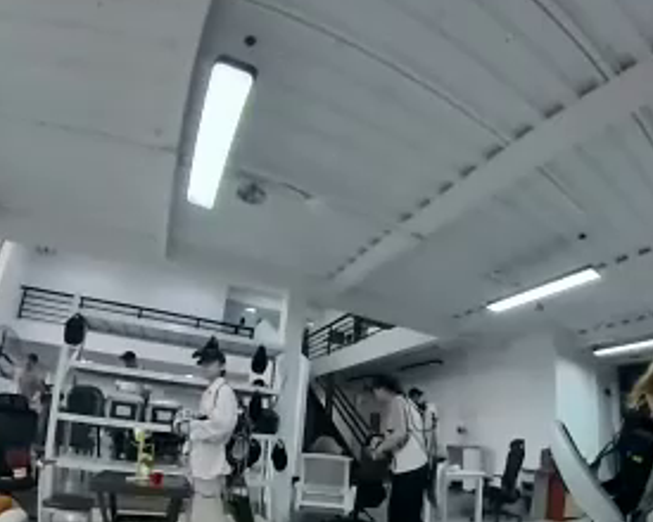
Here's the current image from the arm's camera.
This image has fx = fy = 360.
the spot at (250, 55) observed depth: 6.6 ft.
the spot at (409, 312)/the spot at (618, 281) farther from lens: The spot at (409, 312).
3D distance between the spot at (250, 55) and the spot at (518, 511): 18.7 ft.
